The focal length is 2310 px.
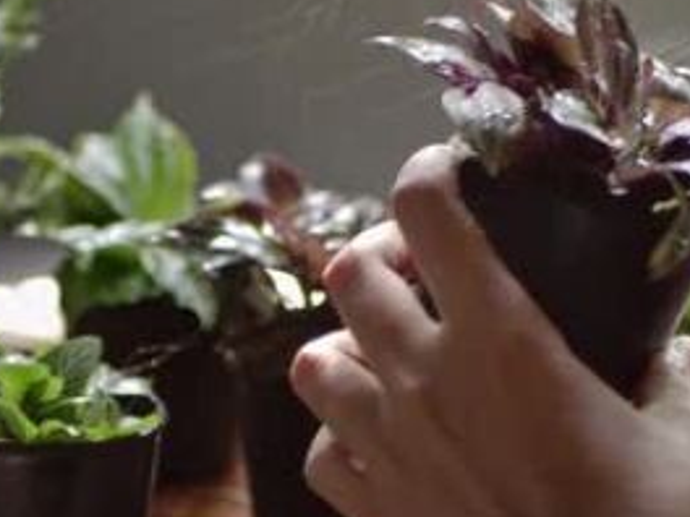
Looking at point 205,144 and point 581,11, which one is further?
point 205,144

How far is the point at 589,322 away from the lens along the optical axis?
67 cm

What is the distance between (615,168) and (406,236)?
0.25 ft

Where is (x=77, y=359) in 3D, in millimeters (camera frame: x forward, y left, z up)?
(854, 99, -37)

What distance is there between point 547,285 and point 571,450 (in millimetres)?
75

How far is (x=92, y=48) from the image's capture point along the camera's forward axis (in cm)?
107

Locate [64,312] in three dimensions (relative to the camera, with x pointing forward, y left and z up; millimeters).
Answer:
(1012, 123, -23)

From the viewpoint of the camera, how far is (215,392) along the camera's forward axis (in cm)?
101

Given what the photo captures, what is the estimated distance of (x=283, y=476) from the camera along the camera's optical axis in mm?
915

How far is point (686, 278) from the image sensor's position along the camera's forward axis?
690mm

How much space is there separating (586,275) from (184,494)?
14.8 inches

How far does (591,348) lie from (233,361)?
0.29 metres

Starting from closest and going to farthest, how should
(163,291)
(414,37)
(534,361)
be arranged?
1. (534,361)
2. (414,37)
3. (163,291)

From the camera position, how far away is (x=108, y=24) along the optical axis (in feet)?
3.39

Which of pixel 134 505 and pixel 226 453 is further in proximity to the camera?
pixel 226 453

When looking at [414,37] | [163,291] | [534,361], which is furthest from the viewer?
[163,291]

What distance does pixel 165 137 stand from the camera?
1.06 metres

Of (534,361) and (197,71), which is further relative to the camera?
(197,71)

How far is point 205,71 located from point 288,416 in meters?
0.17

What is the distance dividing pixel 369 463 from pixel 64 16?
44 centimetres

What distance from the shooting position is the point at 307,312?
0.91 meters

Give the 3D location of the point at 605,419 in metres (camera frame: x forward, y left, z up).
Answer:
(0.61, -0.07, -0.04)

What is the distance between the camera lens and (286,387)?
0.91 meters
